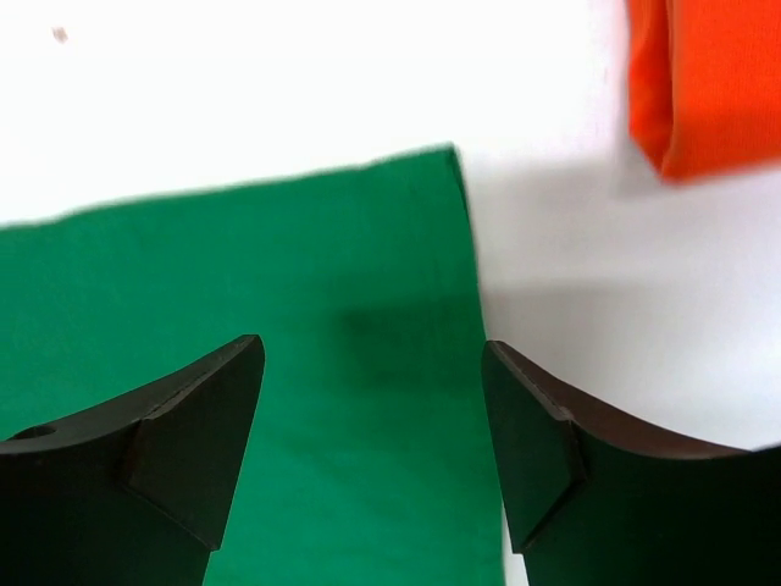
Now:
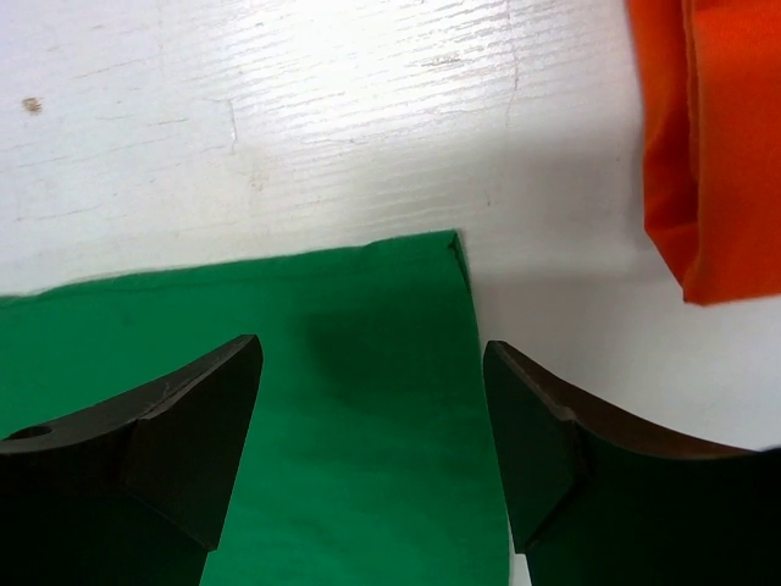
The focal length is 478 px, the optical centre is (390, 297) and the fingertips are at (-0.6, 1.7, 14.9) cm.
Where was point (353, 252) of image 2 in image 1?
[357, 171]
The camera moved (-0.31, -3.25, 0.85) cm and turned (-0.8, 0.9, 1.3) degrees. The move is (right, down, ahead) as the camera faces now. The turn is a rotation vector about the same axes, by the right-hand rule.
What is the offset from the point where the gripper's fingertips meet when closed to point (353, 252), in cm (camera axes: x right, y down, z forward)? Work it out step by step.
Match in image 1: (357, 171)
Lens distortion: small
Without the rotation = (357, 171) rotated by (0.8, -0.9, -1.3) degrees = (346, 165)
Shift in y = 165 - 252 = -87 px
Pixels from centre = 165 - 297 = -132 px
Depth = (focal length · move down - pixels from centre · move ahead) / shift = (478 · (-3.25) - (-132) · 0.85) / (-87) = (-1553.5 - (-112.2)) / (-87) = -1441.3 / (-87) = 16.6 cm
Right of the camera = (x - centre x) · depth / focal length = (353 - 390) · 16.6 / 478 = -1.3 cm
Down from the camera = (y - centre y) · depth / focal length = (252 - 297) · 16.6 / 478 = -1.6 cm
From the fingertips = (right, down, depth) - fingertips = (-1.3, -1.6, 16.6) - (-0.6, 1.7, 14.9) = (-0.7, -3.3, 1.7) cm
Between the fingers? no
